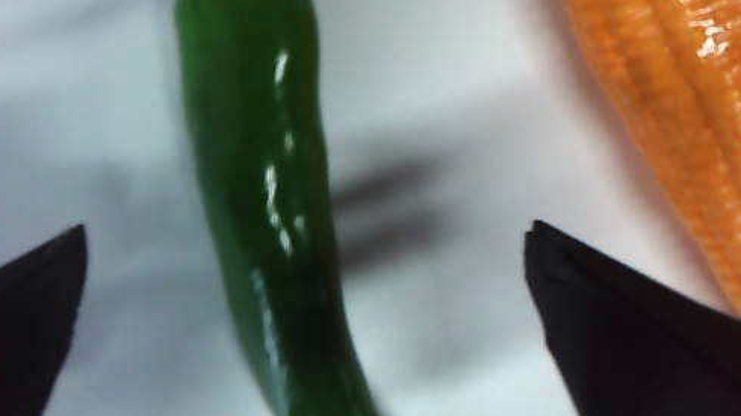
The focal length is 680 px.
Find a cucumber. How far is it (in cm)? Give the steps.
Pixel: (268, 183)
Opposite edges: (203, 204), (327, 176)
Size in the image = sqrt((327 - 203)^2 + (204 - 176)^2) = 127 px
Real size: about 2.8 cm
Distance = focal length * real size / size in the image = 680 * 2.8 / 127 = 15.0 cm
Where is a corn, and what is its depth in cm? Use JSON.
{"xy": [690, 62], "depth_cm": 14.4}
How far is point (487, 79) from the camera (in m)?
0.184
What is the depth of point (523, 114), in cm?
18.4
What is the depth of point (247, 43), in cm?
14.4
